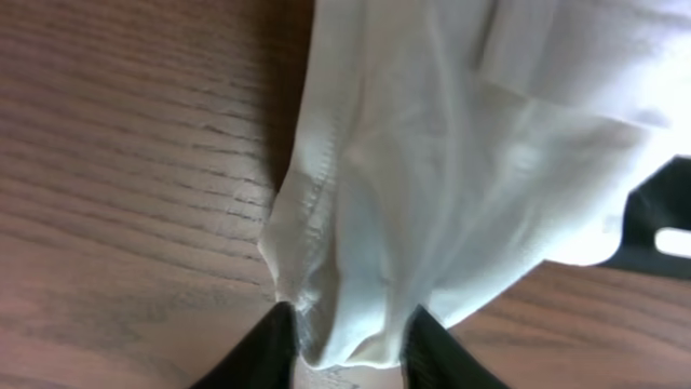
The lateral and vertical move bringing the gripper in line with the white fabric at column 471, row 161 is 3 cm right and 4 cm up.
The distance between the lens and the white fabric at column 471, row 161 is 9 cm.
